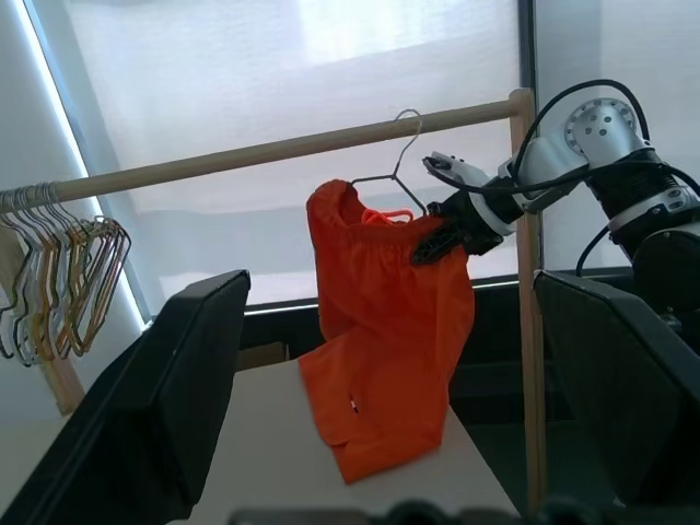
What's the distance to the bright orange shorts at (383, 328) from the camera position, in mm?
Somewhere near 598 millimeters.
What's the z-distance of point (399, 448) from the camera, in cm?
It's 47.2 centimeters away.
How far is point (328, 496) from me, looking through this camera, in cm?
Estimated at 43.8 centimeters.
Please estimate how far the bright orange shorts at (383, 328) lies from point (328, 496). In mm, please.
They're about 228 millimeters apart.
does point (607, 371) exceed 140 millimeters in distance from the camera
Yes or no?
no
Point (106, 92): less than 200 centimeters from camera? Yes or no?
yes
